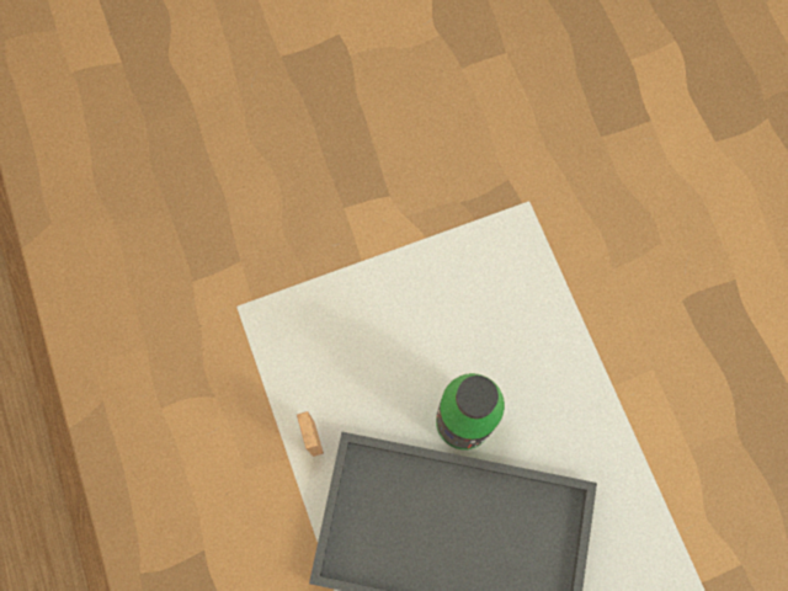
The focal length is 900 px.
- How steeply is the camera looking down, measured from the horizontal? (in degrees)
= 74
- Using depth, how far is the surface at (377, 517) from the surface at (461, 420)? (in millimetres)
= 137
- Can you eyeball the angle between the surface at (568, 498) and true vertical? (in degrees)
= 90
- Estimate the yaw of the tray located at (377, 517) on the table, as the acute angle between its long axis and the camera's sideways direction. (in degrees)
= 11
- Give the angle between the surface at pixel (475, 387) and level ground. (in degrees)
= 0
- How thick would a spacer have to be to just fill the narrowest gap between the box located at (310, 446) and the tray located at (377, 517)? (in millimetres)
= 12
